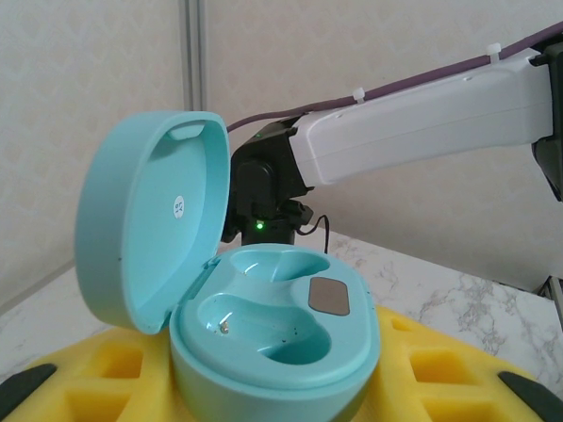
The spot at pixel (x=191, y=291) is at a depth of 8 cm.
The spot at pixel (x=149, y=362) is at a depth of 6 cm.
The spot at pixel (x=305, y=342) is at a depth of 7 cm.
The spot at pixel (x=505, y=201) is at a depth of 62 cm.
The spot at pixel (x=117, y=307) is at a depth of 6 cm.
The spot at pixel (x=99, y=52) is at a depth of 53 cm.
